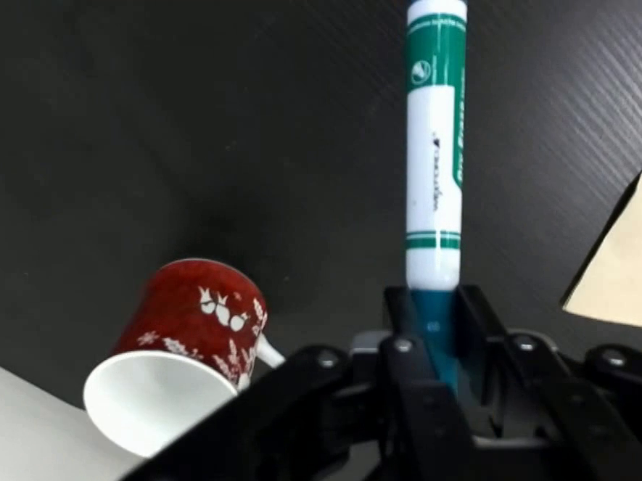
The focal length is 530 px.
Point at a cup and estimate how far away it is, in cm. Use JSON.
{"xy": [189, 378], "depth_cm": 32.2}
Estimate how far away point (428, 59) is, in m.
0.163
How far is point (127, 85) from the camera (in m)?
0.297
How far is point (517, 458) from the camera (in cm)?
9.2
